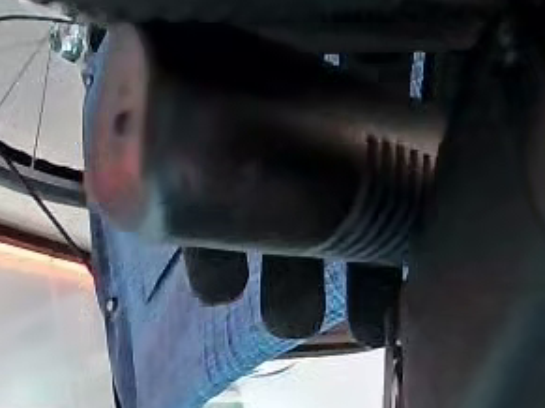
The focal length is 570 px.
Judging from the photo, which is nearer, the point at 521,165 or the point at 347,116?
the point at 521,165

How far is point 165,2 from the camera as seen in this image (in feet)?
0.189

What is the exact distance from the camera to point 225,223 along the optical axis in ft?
0.226

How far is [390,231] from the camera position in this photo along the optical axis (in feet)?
0.245

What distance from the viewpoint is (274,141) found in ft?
0.218

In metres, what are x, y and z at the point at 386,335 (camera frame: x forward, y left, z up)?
(0.120, -0.025, -0.029)

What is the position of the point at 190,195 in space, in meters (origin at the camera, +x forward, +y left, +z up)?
(0.067, 0.009, 0.001)

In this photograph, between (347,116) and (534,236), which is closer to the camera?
(534,236)

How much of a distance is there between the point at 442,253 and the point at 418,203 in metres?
0.011

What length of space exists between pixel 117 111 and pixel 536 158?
4.5 centimetres

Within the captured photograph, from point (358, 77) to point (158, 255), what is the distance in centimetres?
26.1

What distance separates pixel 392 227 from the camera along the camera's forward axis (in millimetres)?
74

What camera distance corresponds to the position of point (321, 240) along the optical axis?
0.241ft

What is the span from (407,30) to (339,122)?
0.045 feet

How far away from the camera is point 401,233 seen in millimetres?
76

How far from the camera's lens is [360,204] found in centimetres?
7.1

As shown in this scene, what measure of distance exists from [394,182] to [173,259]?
0.801ft

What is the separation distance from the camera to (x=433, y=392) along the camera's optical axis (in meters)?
0.070

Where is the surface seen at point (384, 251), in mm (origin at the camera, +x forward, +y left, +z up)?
(78, -16, -7)

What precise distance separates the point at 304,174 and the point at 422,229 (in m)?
0.018
